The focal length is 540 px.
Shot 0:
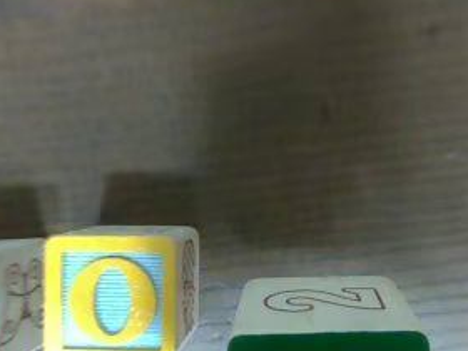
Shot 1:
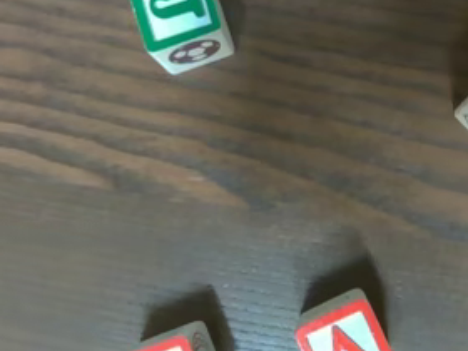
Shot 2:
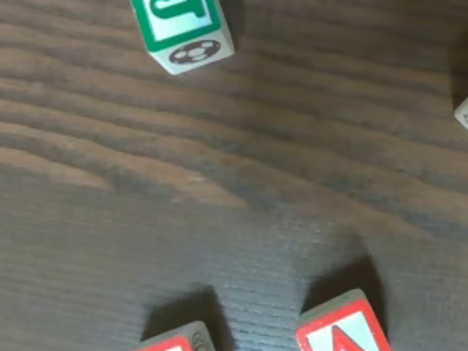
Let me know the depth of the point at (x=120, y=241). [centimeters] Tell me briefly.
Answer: It's roughly 24.1 centimetres from the lens.
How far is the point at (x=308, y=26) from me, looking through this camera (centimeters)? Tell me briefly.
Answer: It's about 23.4 centimetres away.
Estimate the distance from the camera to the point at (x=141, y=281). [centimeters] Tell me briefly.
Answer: Approximately 23.8 centimetres.
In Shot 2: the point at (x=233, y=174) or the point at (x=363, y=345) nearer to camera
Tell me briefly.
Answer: The nearer one is the point at (x=363, y=345).
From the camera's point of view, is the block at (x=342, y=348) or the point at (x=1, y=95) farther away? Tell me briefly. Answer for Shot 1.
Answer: My answer is the point at (x=1, y=95).
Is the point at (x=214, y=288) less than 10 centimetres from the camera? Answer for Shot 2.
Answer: nope
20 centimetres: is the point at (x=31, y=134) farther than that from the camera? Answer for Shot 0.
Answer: nope
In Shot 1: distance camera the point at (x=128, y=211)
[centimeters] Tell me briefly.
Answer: Depth: 24.1 centimetres.
